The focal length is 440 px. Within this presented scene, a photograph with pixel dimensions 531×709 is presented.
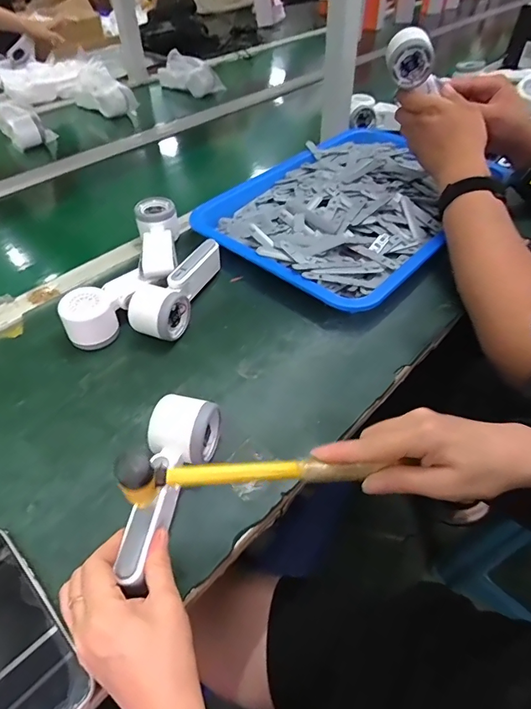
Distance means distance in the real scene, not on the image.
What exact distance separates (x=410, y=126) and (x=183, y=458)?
22.65 inches

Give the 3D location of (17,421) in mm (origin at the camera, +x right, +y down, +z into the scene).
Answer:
(-261, 70, 462)

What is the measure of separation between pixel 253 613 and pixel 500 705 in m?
0.244

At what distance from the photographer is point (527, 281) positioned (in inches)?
20.21

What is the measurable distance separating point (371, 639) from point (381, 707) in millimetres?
59

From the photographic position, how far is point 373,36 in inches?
66.62

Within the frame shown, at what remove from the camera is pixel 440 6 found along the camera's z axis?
2042mm

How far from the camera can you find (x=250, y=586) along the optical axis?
0.507 metres

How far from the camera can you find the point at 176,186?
6.642ft

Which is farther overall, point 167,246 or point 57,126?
point 57,126

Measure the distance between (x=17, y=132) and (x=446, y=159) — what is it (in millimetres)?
852

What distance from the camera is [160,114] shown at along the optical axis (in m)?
1.331

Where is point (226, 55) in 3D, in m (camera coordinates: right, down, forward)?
(-0.130, -0.998, 1.469)

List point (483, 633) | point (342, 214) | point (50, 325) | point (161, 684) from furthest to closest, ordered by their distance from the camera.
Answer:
point (342, 214)
point (50, 325)
point (483, 633)
point (161, 684)

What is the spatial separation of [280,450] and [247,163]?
5.870 ft

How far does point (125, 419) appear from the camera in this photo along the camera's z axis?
0.458 m

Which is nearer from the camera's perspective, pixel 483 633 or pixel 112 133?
pixel 483 633

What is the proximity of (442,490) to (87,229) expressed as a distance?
153.4 cm

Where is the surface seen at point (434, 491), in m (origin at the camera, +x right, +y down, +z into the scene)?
(0.117, 0.095, 0.305)

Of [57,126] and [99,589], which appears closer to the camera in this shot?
[99,589]

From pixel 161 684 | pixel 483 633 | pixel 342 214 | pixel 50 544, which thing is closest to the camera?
pixel 161 684

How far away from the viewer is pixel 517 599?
874 mm

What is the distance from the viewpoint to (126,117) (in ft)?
3.496
